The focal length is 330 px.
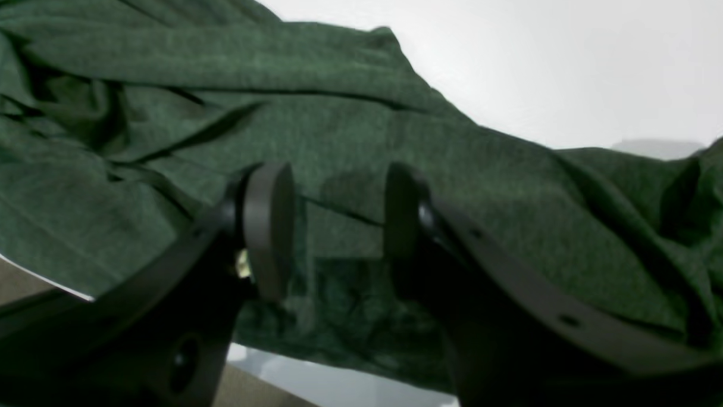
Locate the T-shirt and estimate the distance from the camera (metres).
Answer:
(391, 108), 0.156 metres

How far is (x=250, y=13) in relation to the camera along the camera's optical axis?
0.18 metres

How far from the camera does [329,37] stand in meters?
0.17

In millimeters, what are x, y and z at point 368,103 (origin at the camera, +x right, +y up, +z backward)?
(3, 47, -155)

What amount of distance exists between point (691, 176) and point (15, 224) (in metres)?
0.35

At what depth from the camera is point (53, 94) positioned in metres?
0.17

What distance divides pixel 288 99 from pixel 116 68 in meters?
0.09

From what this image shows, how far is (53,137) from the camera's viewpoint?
0.17 metres

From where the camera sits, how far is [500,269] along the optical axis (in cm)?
6.7

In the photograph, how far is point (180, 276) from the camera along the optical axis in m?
0.07

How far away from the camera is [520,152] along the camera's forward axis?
15.2 centimetres

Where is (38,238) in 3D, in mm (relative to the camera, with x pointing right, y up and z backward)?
(-179, -19, -175)

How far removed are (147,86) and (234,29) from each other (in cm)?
5.3

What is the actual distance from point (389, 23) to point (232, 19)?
3.35 inches

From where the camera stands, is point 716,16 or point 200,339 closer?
point 200,339

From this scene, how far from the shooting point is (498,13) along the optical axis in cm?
17.2

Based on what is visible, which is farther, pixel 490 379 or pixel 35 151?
pixel 35 151
